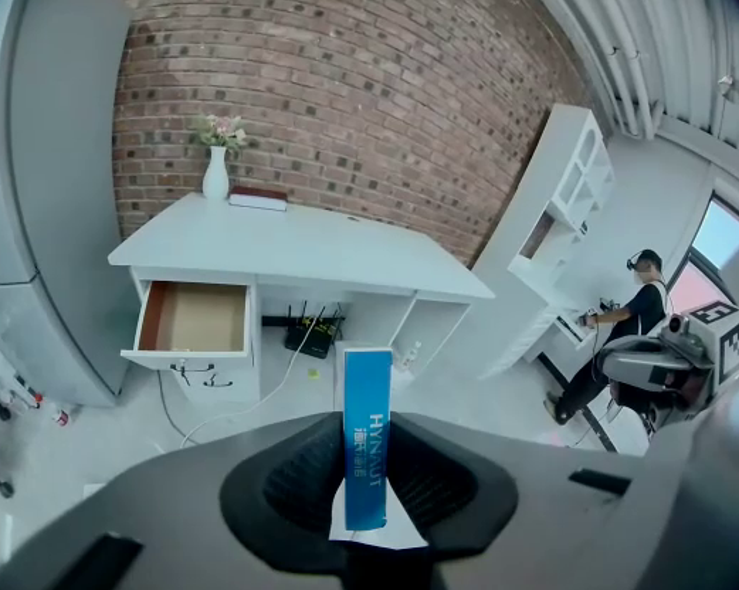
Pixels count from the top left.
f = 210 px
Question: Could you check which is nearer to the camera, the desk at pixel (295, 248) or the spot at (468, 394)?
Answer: the desk at pixel (295, 248)

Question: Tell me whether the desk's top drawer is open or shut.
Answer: Open

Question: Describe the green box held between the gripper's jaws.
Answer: The box held in the gripper is actually blue, with HYNAUT printed on it.

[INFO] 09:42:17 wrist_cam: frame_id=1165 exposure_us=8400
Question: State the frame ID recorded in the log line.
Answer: The frame ID recorded is 1165.

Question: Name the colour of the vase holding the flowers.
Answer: White

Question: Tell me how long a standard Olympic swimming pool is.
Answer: A standard Olympic swimming pool is 50 metres long.

